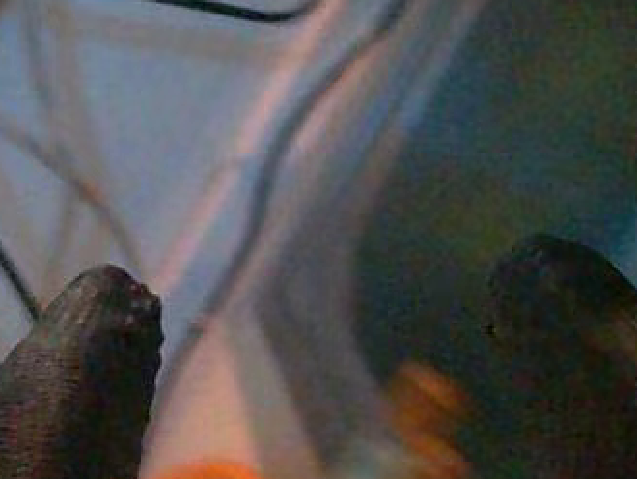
Say which is more distant from the camera: the spot at [321, 337] or the spot at [24, 55].
Answer: The spot at [24, 55].
Are the camera and the spot at [76, 120] separated by more than 67 centimeters? Yes or no?
Answer: No.
Which is farther out, the spot at [350, 358] or the spot at [267, 215]?
Answer: The spot at [267, 215].
How far into the scene is the spot at [464, 66], counting from the camera?
Answer: Approx. 38.9 centimeters.
The spot at [321, 337] and the spot at [267, 215]: distance?
Answer: Approx. 13.0 centimeters.
please estimate depth for the spot at [246, 352]
Answer: Approx. 42.3 centimeters.
Calculate the distance from the spot at [350, 358] to the spot at [246, 352].
Answer: Approx. 10.7 centimeters.
